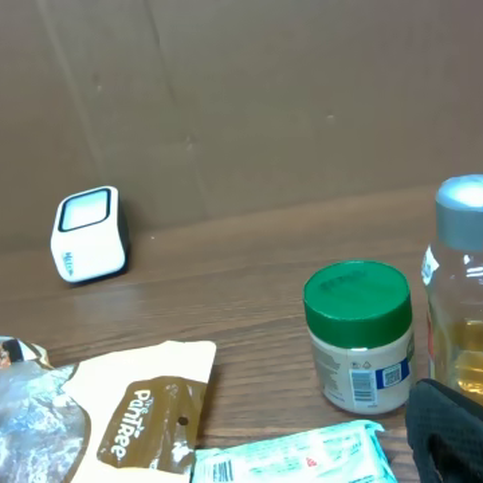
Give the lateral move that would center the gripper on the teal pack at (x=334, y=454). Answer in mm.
About 78mm to the right.

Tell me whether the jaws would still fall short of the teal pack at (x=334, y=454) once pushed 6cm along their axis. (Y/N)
Y

